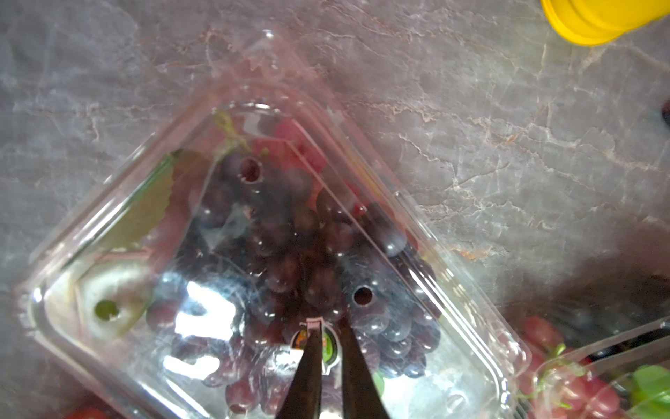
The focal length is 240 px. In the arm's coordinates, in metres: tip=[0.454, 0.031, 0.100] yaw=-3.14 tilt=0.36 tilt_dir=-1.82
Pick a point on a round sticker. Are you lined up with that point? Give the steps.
Round sticker: at (329, 345)
Where the gripper would land: (332, 340)
Gap right in the picture ≈ -0.002 m
Gap up in the picture ≈ -0.001 m
Picture right, in the arm's axes = (cos(yaw), sin(yaw)) = (cos(-3.14), sin(-3.14)) = (-1.000, -0.002)
Picture up, in the arm's axes = (-sin(yaw), cos(yaw)) = (0.002, -1.000)
Move = gap right × picture right + gap up × picture up = -0.002 × (-1.000, -0.002) + (-0.001) × (0.002, -1.000) = (0.002, 0.001) m
New position = tip + move = (0.454, 0.031) + (0.002, 0.001) = (0.456, 0.032) m
Length of the move = √(0.002² + 0.001²) = 0.002 m
Lined up (within 0.02 m)? 0.002 < 0.02, so yes
